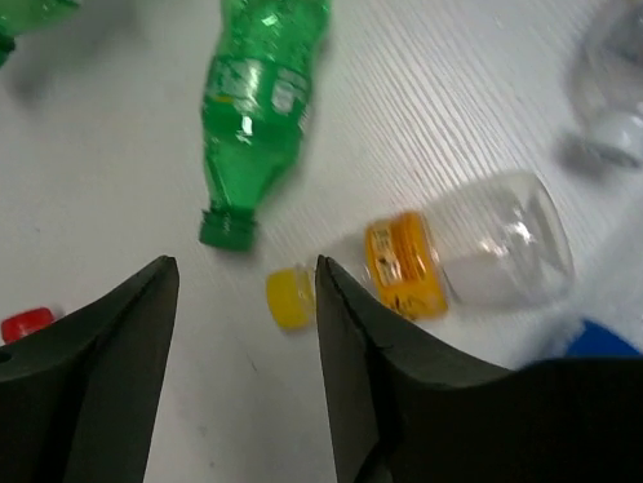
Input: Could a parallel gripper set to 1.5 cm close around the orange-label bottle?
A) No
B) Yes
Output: A) No
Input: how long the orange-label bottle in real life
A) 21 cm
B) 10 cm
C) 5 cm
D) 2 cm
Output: C) 5 cm
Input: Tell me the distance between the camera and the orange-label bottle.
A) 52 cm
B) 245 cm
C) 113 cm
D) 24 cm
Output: D) 24 cm
